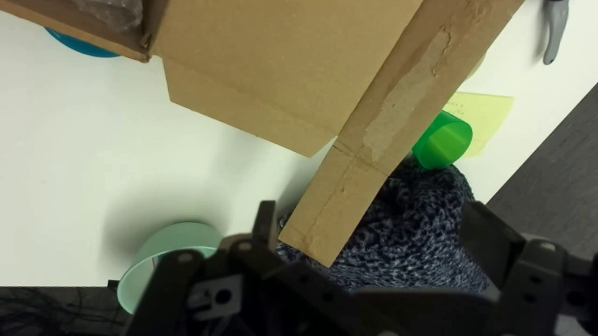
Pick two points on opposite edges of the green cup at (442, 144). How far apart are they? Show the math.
Physical size ≈ 7.8 cm
Endpoints: (424, 168), (462, 120)
Size in the image = √((462 − 424)² + (168 − 120)²) = 61 px
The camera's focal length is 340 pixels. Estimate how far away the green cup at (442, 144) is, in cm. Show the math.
Depth = focal length × physical size / size in the image = 340 × 7.8 / 61 = 43.5 cm
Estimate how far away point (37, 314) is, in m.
1.42
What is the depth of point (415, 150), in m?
0.45
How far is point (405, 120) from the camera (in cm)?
28.1
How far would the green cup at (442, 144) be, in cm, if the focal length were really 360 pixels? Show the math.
Depth = focal length × physical size / size in the image = 360 × 7.8 / 61 = 46.0 cm
